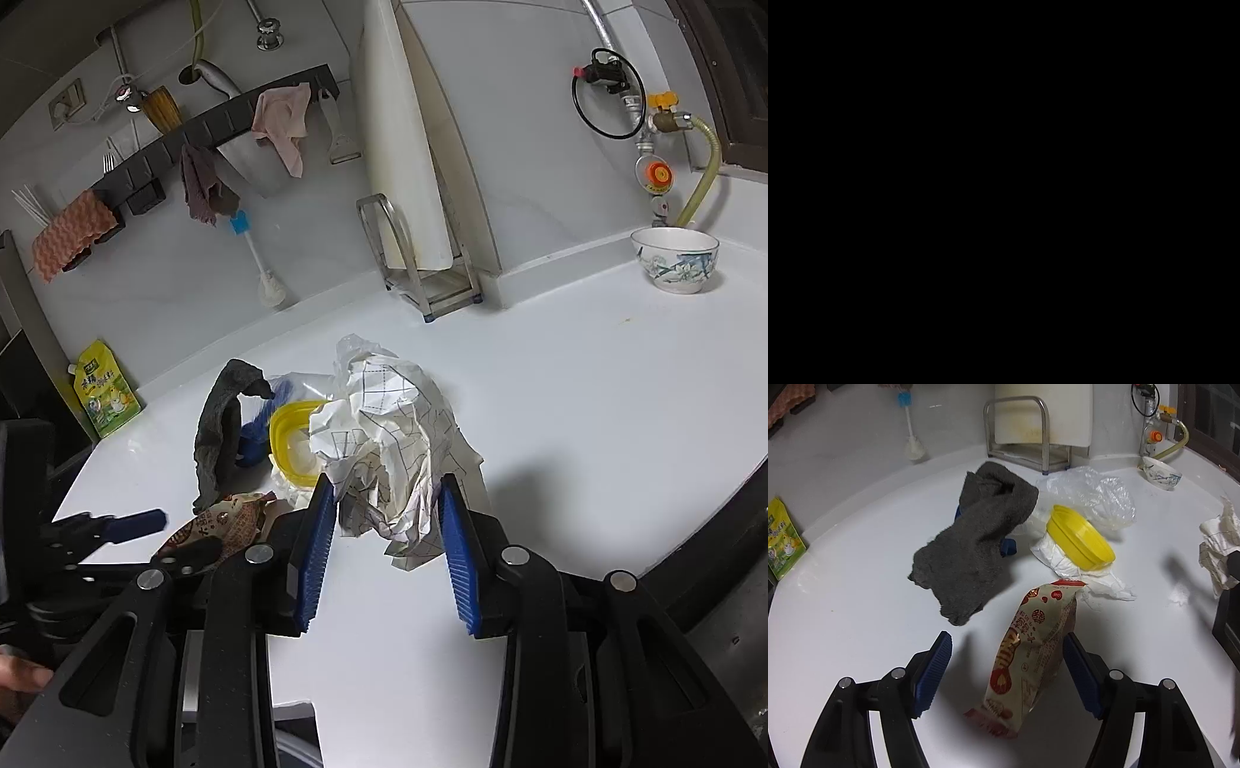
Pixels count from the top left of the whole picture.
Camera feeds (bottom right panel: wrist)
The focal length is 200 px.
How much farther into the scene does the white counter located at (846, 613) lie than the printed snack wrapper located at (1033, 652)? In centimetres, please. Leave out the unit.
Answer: 5.5
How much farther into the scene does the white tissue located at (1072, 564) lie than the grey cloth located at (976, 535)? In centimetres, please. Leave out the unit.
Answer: 3.1
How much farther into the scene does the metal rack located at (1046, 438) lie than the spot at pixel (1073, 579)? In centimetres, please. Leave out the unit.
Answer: 13.1
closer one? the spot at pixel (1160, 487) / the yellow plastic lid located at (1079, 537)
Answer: yellow plastic lid located at (1079, 537)
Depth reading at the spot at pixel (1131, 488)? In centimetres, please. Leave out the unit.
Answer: 32.7
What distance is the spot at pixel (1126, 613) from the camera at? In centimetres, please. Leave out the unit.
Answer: 14.7
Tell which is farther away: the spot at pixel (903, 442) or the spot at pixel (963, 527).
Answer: spot at pixel (903, 442)
